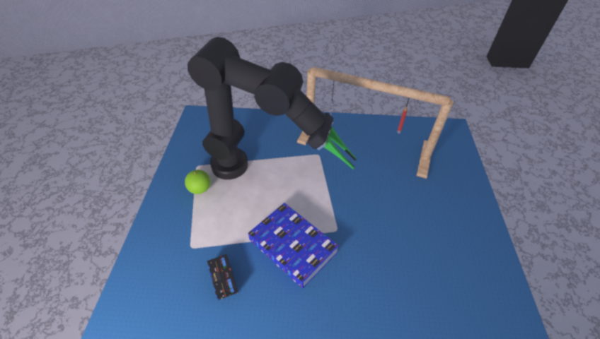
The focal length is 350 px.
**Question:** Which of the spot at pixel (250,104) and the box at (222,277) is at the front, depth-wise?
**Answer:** the box at (222,277)

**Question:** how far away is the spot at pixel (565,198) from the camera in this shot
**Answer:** 2074mm

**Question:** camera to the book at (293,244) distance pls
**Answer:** 874mm

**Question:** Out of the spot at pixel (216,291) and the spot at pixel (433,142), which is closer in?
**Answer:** the spot at pixel (216,291)

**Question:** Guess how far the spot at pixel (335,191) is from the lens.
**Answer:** 1029mm

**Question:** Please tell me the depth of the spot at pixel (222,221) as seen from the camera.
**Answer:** 956mm

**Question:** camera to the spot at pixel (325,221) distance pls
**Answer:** 959mm

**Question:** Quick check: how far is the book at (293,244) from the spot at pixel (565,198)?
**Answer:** 1995mm

